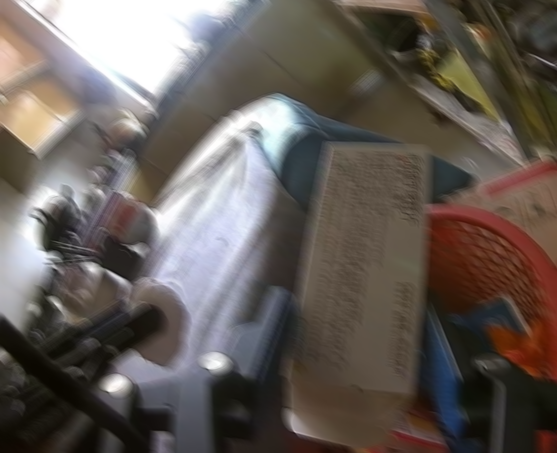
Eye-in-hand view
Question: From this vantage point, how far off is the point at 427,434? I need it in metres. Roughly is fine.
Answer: The camera is 0.19m from the point at 427,434.

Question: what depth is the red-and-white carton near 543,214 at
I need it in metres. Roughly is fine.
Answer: I'd say 0.29m.

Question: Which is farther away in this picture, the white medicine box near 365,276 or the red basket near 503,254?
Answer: The red basket is further away.

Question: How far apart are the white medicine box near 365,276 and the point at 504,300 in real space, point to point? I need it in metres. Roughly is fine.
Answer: 0.21m or so.

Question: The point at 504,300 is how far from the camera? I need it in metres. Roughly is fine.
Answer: About 0.25m.

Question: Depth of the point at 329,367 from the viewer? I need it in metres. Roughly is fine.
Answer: Estimated at 0.11m.

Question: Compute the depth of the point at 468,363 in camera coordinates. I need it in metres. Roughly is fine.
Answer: About 0.07m from the camera.

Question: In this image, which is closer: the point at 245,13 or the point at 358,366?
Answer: Closer: the point at 358,366

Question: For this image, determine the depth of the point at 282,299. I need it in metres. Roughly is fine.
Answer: I'd say 0.11m.

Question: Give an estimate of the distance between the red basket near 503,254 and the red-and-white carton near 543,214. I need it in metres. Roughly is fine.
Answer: I'd say 0.14m.

